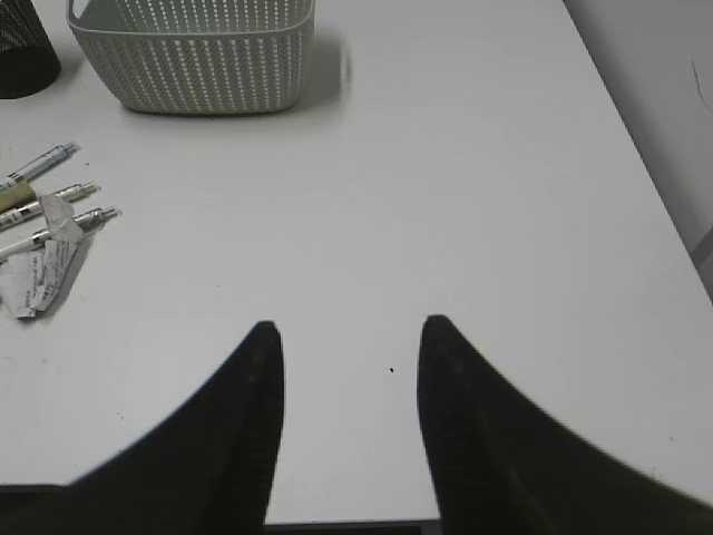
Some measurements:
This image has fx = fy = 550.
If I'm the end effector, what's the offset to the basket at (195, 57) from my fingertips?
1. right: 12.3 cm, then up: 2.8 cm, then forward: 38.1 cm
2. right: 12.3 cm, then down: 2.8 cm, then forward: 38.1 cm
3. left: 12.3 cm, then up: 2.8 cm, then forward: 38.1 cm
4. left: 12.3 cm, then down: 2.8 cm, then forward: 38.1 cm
3. left: 12.3 cm, then up: 2.8 cm, then forward: 38.1 cm
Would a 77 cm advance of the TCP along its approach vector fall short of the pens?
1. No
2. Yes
1. No
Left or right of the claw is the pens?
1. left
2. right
1. left
